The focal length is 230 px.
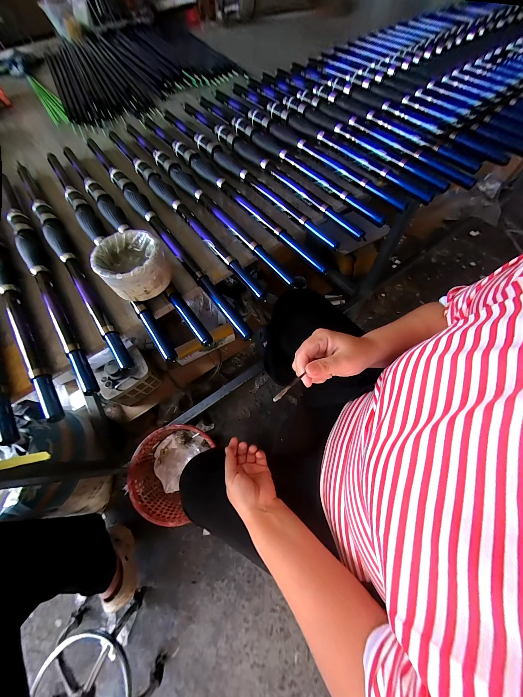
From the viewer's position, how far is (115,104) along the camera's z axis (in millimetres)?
604

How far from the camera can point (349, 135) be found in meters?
0.465

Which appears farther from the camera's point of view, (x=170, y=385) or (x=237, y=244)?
(x=170, y=385)

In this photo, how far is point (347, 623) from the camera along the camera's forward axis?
0.242 m

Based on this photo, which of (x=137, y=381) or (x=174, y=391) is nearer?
(x=137, y=381)

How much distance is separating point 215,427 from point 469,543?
97.5 cm

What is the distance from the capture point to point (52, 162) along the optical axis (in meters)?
0.473

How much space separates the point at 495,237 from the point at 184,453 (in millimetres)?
2062

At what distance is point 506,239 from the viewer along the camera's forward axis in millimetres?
1378

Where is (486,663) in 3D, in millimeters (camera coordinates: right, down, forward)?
(114, 160, 115)

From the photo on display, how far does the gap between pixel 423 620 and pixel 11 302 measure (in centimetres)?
54.8

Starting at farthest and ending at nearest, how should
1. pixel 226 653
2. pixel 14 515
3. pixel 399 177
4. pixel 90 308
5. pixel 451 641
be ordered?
pixel 226 653 > pixel 14 515 > pixel 399 177 > pixel 90 308 > pixel 451 641

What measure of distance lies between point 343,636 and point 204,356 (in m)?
0.875

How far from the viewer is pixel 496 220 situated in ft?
4.441

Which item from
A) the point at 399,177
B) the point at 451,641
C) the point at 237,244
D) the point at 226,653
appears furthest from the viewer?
the point at 226,653

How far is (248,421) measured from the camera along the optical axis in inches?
41.25

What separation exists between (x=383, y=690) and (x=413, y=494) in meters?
0.164

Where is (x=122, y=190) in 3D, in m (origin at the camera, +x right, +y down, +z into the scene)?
(-0.261, -0.297, 0.426)

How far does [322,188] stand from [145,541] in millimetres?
1206

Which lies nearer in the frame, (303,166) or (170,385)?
(303,166)

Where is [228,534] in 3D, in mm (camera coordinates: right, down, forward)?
(-59, 339, 412)

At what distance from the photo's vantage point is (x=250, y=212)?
38.8cm

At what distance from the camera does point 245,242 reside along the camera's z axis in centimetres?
35.5
